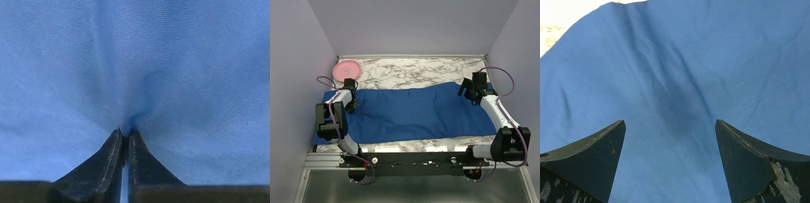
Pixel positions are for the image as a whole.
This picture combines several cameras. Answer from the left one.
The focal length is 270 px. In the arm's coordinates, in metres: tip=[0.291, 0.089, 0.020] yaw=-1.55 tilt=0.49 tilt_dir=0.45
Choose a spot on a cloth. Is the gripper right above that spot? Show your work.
Cloth: pixel (136, 38)
Spot straight below the gripper: (129, 131)
Error right in the picture ≈ 0.005 m
Error up in the picture ≈ 0.054 m
Picture right, in the arm's axes = (cos(yaw), sin(yaw)) = (cos(-1.55), sin(-1.55)) = (0.021, -1.000)
Picture up, in the arm's axes = (-sin(yaw), cos(yaw)) = (1.000, 0.021)
Move = error right · picture right + error up · picture up = 0.005 · (0.021, -1.000) + 0.054 · (1.000, 0.021) = (0.054, -0.004) m
Target = tip + move = (0.291, 0.089) + (0.054, -0.004) = (0.345, 0.085) m
Distance to move = √(0.054² + (-0.004)²) = 0.054 m
Lined up (within 0.02 m)? 0.054 ≥ 0.02, so no
